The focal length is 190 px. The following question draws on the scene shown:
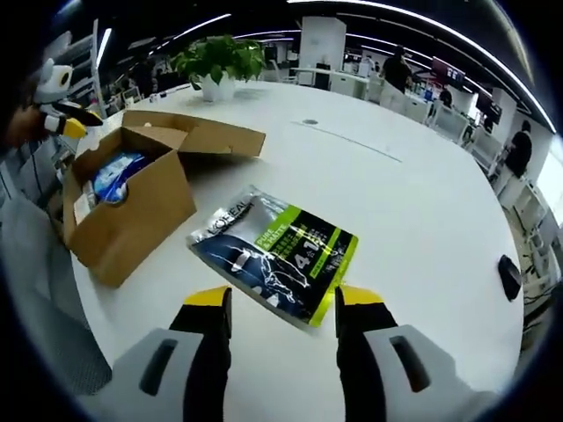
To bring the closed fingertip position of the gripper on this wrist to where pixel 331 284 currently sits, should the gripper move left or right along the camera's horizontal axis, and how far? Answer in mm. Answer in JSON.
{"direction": "right", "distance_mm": 35}

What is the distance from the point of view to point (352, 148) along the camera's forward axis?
1.186 feet

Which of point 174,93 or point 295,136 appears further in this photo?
point 174,93

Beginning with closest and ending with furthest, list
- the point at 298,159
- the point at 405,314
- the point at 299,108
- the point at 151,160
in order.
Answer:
the point at 405,314
the point at 151,160
the point at 298,159
the point at 299,108

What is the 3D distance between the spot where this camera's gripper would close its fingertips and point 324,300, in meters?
0.046

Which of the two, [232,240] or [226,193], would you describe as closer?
[232,240]

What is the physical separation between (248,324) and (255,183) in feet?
0.621

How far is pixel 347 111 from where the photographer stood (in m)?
0.570

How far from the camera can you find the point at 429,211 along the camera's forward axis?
24.0 centimetres

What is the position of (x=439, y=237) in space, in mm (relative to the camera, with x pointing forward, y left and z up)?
(203, -237, -46)

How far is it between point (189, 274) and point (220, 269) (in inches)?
1.35

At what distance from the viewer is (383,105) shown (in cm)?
202.2

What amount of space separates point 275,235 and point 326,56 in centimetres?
579.6

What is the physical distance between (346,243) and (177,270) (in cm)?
18.7

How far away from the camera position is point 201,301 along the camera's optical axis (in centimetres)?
8.3

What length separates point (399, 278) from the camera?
0.545 ft

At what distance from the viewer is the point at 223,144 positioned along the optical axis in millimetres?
211

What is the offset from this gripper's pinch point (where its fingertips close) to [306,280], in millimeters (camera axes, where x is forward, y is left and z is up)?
(37, -11, -14)

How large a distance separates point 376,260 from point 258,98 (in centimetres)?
68.8

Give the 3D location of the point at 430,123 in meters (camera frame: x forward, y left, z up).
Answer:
(1.521, -1.777, 1.011)

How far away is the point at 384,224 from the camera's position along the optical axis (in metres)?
0.219

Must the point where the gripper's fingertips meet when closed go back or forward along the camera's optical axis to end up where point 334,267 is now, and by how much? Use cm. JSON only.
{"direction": "forward", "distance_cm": 4.7}

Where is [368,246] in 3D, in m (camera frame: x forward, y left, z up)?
(0.196, -0.099, -0.045)

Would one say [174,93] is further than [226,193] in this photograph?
Yes

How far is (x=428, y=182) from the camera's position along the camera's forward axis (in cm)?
29.9

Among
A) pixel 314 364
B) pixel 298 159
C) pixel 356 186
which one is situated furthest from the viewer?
pixel 298 159

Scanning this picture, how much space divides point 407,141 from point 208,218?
1.826 feet
